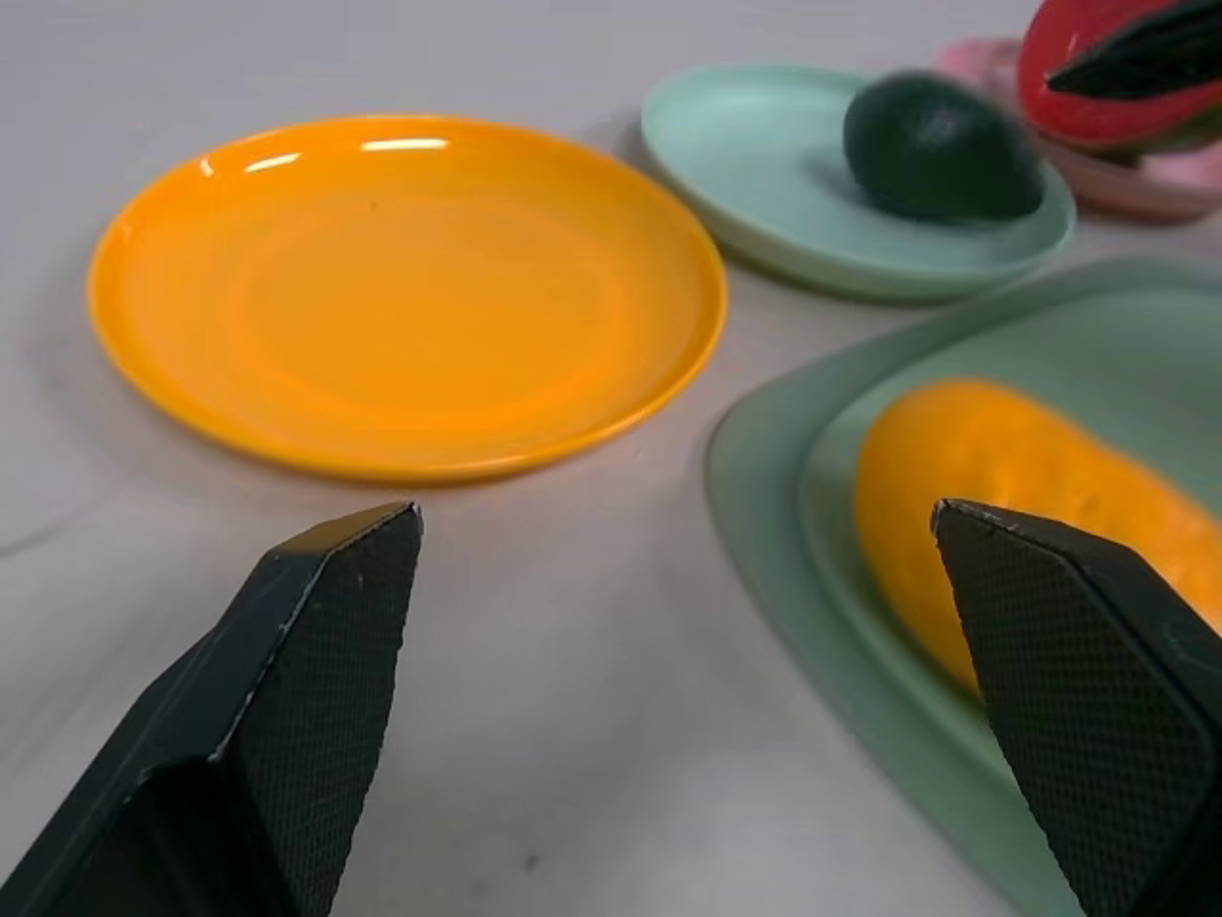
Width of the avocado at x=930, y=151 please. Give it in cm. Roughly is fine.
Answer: 8 centimeters
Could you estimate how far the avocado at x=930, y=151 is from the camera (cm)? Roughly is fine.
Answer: 31 centimeters
